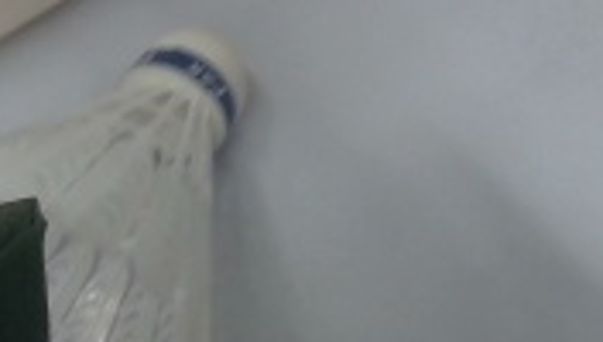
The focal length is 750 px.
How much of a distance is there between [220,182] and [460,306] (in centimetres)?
6.1

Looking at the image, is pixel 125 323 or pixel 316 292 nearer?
pixel 125 323

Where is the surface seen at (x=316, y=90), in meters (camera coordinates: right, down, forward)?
(0.004, -0.020, 0.188)

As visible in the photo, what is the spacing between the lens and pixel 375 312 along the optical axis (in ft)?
0.54

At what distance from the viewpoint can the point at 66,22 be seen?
19.0 centimetres

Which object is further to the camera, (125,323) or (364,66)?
(364,66)

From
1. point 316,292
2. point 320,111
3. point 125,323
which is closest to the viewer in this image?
point 125,323

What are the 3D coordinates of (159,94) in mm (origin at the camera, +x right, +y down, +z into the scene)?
(-29, -16, 151)

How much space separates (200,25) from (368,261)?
7.5 cm

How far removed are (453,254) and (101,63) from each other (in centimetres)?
9.8

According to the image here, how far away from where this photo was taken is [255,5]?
0.20 m

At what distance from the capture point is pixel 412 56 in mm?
194

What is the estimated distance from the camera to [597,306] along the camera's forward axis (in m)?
0.17

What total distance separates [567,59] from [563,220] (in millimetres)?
45

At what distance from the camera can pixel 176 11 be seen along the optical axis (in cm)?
19.5

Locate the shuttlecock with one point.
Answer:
(107, 227)

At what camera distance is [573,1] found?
20.5 cm

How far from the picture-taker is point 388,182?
0.18 meters
